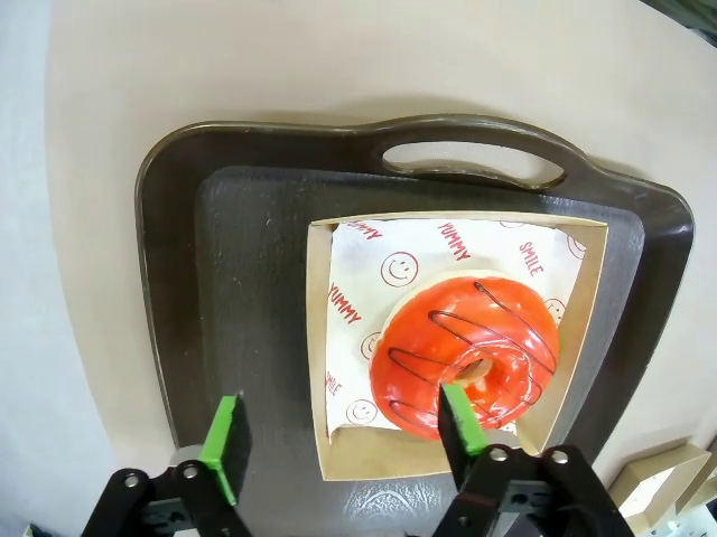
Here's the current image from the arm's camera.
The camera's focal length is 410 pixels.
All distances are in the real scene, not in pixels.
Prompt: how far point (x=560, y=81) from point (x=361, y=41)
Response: Close to 0.105 meters.

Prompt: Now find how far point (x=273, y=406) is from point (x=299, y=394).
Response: That's roughly 0.018 meters.

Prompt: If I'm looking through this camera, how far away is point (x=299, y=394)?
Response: 0.229 meters or so.

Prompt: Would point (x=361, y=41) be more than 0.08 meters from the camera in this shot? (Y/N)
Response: Y

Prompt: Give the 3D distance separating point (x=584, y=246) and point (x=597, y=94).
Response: It comes to 0.086 meters.

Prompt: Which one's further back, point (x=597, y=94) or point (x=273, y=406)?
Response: Point (x=273, y=406) is further.

